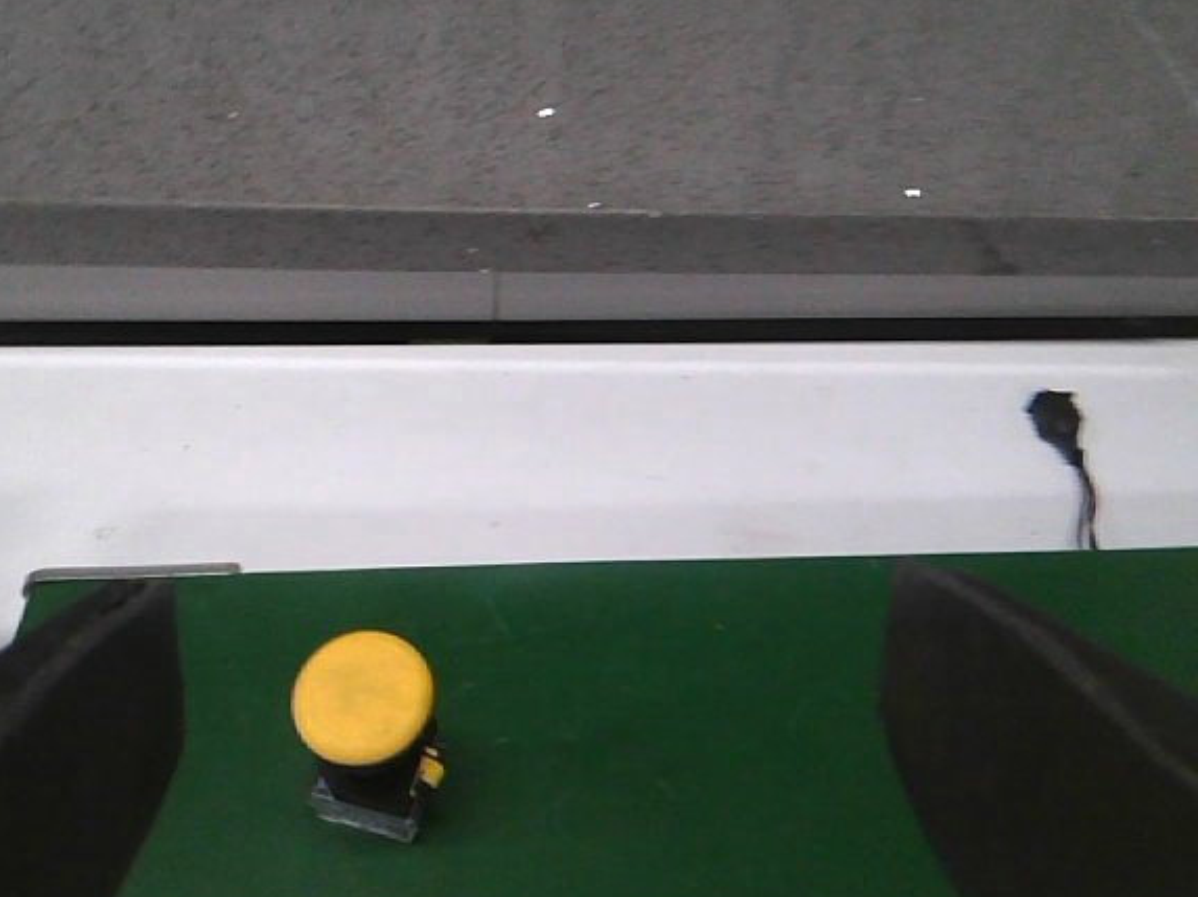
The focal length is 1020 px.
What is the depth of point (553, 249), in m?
0.503
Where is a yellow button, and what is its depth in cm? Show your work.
Pixel: (364, 693)
Edges: (293, 698), (433, 698)
Size in the image = 433 - 293 = 140 px
True size: about 3.8 cm
Depth = focal length * true size / size in the image = 1020 * 3.8 / 140 = 27.7 cm
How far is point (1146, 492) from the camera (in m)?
0.505
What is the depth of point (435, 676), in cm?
36.2
